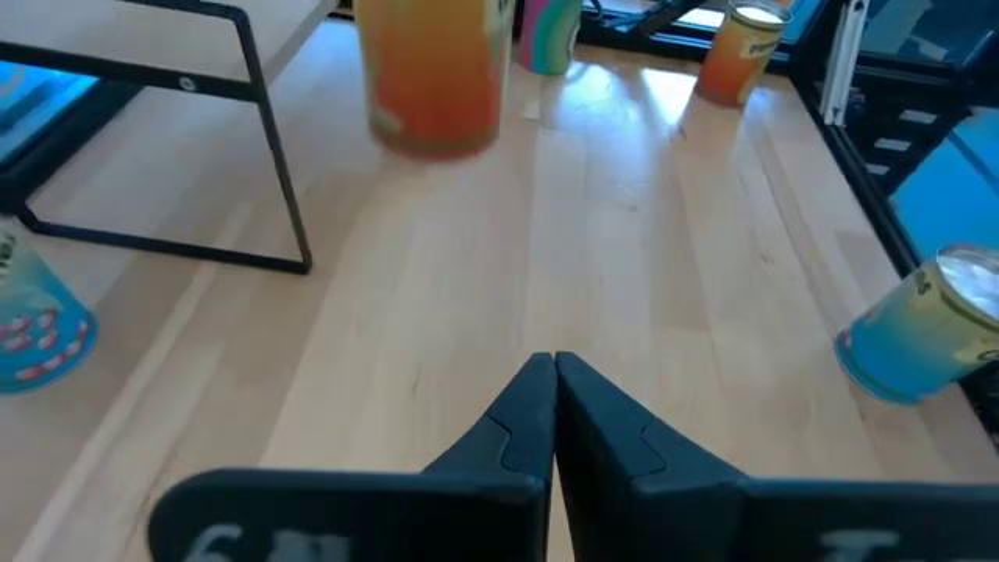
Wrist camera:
Suppose a detector swapped the horizontal pixel positions of the pale lid at [970, 263] and the blue-and-yellow can at [47, 322], with x growing rightward. Would the x-value it gives the blue-and-yellow can at [47, 322] be too large or too small?
too large

If the image were rotated 180 degrees, which side of the blue-and-yellow can at [47, 322] would the pale lid at [970, 263] be on, right or left?
left

